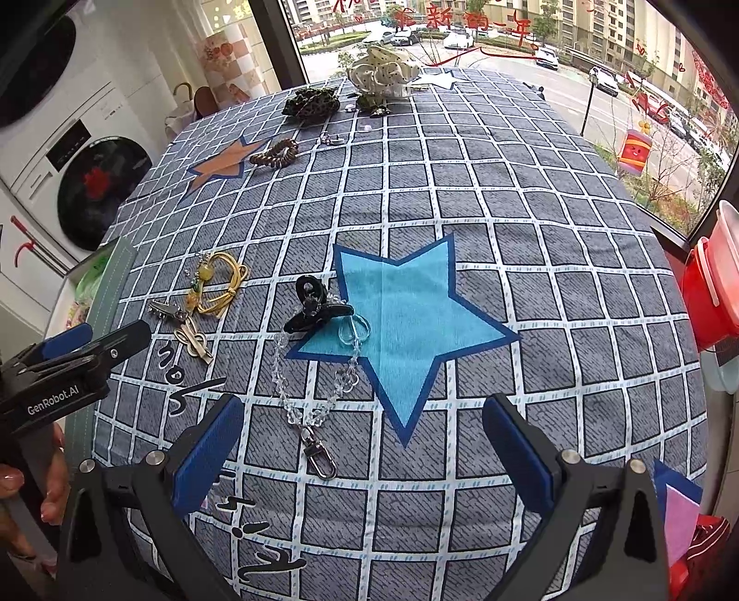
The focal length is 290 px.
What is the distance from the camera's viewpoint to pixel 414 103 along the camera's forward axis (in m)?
0.310

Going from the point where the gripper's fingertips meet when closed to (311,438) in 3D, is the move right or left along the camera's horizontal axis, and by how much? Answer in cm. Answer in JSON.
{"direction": "left", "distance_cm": 2.8}

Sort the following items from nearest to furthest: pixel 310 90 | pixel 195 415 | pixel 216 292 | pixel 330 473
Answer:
pixel 330 473 → pixel 195 415 → pixel 216 292 → pixel 310 90

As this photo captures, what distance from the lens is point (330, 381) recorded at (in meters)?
0.159

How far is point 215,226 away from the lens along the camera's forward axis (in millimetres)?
251

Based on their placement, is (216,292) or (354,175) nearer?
(216,292)

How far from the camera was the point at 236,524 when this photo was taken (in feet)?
0.407

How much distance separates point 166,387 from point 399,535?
7.46 inches

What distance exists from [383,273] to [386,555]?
0.169 metres

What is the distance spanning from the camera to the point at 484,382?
0.141 meters

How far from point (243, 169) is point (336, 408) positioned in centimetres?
30.6

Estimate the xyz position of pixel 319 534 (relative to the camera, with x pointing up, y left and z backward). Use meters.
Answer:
(-0.117, 0.022, -0.118)

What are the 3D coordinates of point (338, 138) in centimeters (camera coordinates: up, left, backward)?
(20.5, 2.6, -28.3)

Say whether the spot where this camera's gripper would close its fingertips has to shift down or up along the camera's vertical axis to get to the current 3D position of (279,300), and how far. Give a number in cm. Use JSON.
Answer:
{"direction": "up", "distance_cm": 4.7}

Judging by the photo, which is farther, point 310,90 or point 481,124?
point 310,90

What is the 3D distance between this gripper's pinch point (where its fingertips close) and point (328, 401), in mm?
30

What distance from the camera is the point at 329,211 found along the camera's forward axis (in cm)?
22.3

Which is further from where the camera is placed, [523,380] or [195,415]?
[195,415]

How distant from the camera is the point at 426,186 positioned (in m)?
0.219

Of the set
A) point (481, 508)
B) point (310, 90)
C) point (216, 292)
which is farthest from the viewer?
point (310, 90)

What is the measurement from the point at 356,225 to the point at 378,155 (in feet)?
0.342

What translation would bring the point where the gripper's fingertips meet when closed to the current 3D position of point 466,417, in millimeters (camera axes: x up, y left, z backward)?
(-17, -54, -6)

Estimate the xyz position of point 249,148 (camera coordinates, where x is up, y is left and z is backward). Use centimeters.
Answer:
(23.4, 15.6, -32.5)

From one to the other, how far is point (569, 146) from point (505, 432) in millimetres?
346

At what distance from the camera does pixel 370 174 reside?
0.239 m

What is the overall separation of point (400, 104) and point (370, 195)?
0.716 feet

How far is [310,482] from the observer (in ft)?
0.437
